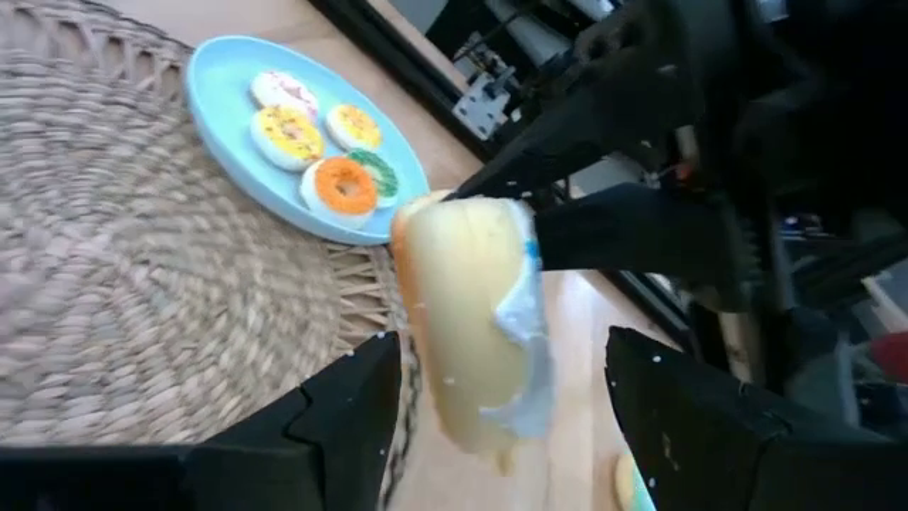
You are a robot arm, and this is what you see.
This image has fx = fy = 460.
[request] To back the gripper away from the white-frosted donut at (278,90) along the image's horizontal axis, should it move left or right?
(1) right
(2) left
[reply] (1) right
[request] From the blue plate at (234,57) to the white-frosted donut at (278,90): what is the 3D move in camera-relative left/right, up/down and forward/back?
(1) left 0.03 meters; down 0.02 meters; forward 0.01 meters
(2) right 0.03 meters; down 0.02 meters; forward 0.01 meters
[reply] (2) right 0.03 meters; down 0.02 meters; forward 0.01 meters
